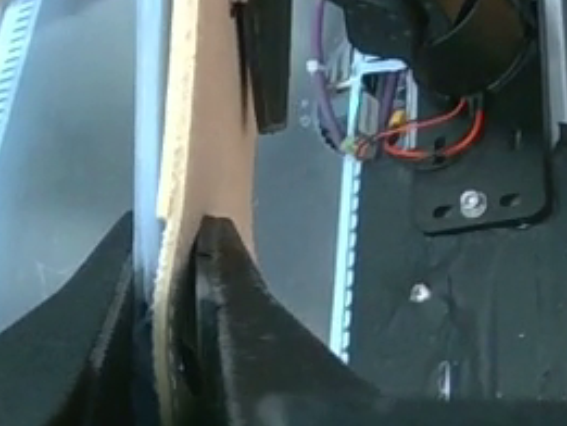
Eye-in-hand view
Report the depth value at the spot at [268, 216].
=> approximately 558 mm
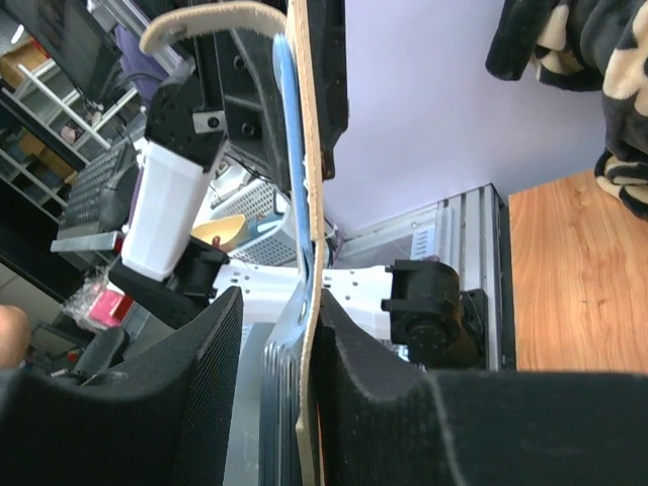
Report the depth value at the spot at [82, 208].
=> approximately 694 mm
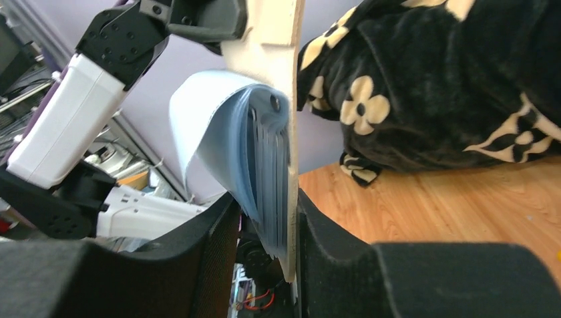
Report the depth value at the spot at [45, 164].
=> approximately 320 mm
